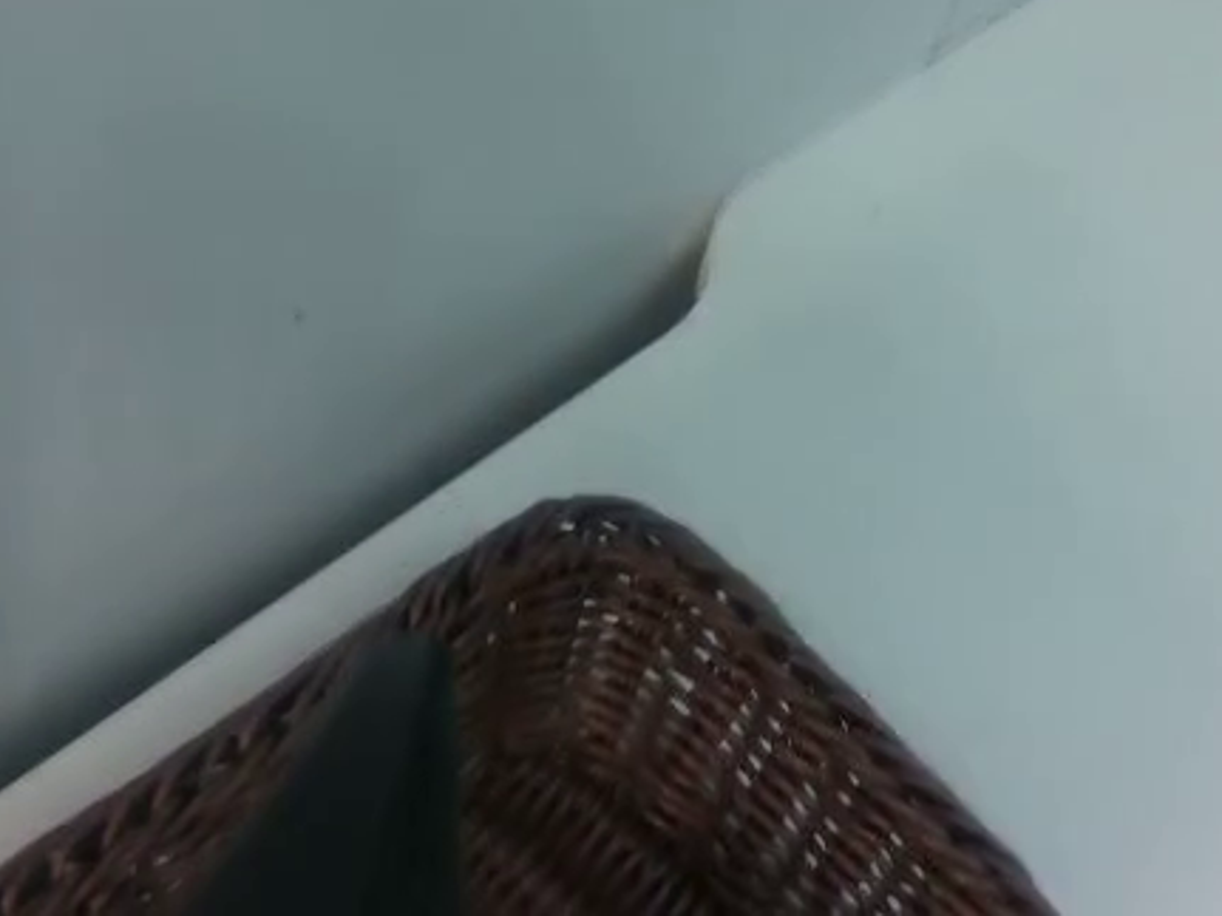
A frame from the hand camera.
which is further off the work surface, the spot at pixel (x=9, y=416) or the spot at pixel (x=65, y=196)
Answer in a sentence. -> Of the spot at pixel (x=9, y=416) and the spot at pixel (x=65, y=196), the spot at pixel (x=65, y=196) is higher.
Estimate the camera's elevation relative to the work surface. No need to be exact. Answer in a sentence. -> The lens's height over the work surface is 0.44 m.
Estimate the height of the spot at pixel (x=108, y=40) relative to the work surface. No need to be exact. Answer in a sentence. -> The spot at pixel (x=108, y=40) is 0.20 m above the work surface.
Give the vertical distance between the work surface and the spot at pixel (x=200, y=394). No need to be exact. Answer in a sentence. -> The spot at pixel (x=200, y=394) is 0.06 m above the work surface.
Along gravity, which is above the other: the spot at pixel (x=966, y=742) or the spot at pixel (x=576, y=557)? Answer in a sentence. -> Of the spot at pixel (x=966, y=742) and the spot at pixel (x=576, y=557), the spot at pixel (x=576, y=557) is higher.
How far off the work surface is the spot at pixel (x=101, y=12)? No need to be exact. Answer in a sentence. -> Measured up from the work surface, the spot at pixel (x=101, y=12) is at 0.21 m.
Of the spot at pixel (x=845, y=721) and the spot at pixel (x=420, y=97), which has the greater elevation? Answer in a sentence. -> Of the spot at pixel (x=845, y=721) and the spot at pixel (x=420, y=97), the spot at pixel (x=420, y=97) is higher.
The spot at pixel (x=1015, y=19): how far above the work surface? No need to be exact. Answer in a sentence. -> The spot at pixel (x=1015, y=19) is 0.00 m above the work surface.
